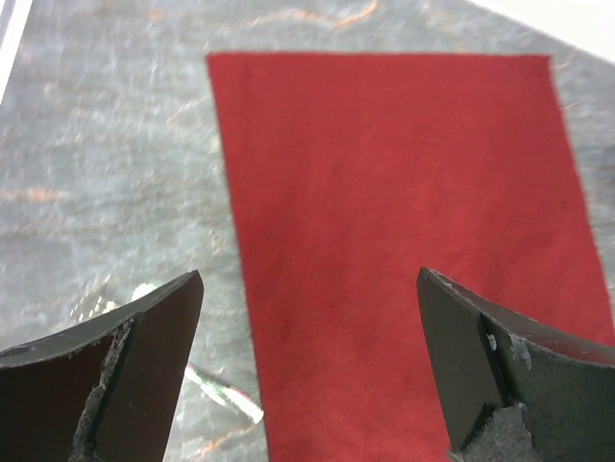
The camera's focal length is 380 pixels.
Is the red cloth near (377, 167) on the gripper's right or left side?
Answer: Right.
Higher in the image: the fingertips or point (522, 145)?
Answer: Point (522, 145).
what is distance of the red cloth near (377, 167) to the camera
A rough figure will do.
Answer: 43 cm.
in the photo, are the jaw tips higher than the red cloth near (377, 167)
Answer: No.
